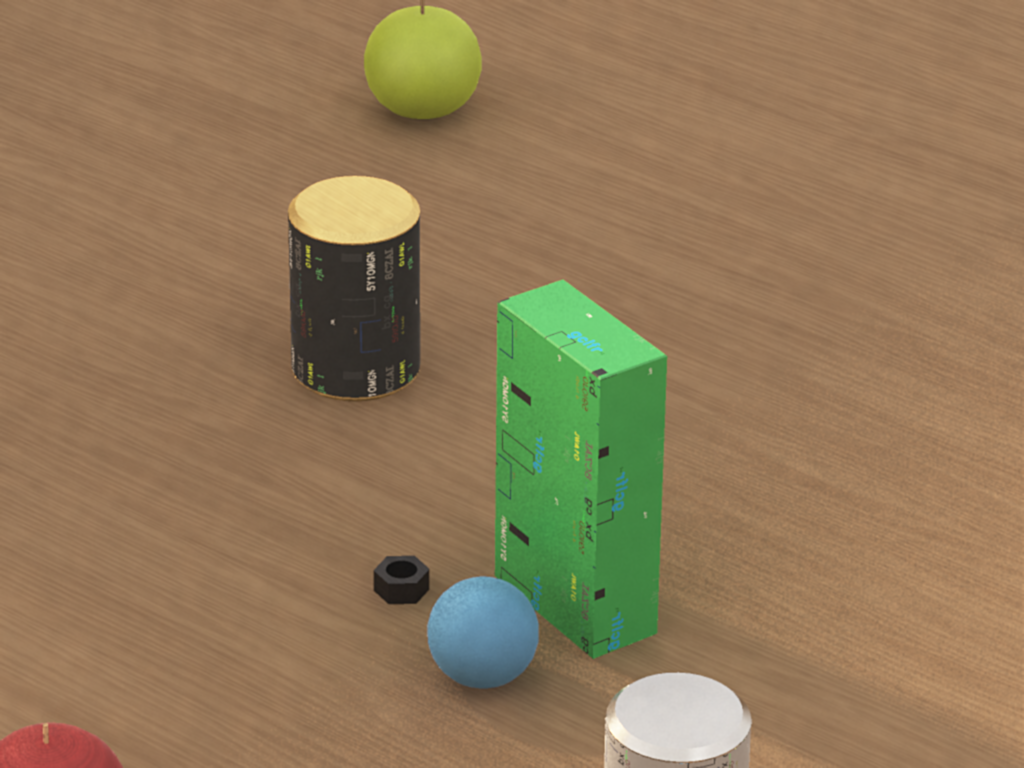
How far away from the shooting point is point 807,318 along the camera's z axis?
231.4 cm

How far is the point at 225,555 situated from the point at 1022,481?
443 mm

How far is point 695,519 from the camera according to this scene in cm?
213.1

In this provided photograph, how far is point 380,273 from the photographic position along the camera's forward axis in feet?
7.168

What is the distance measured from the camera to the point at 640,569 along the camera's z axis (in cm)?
200.8

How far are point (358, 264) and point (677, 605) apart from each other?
27.7 cm

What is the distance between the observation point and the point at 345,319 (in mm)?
2197

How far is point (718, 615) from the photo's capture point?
2054 millimetres

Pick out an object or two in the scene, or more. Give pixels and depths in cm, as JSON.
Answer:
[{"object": "nut", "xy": [401, 579], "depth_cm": 205.5}, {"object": "can", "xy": [354, 288], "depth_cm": 218.6}]

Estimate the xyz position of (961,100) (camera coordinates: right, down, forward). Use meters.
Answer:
(0.293, -0.185, 2.552)

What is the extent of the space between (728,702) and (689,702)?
1.8 cm

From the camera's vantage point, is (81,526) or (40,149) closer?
(81,526)

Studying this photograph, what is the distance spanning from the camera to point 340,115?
252.5 cm

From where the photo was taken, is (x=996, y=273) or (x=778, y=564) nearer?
(x=778, y=564)

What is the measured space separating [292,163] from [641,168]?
8.67 inches

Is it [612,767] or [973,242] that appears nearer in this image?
[612,767]

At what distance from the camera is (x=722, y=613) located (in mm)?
2055

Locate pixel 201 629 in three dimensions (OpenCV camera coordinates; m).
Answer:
(-0.162, 0.128, 2.038)
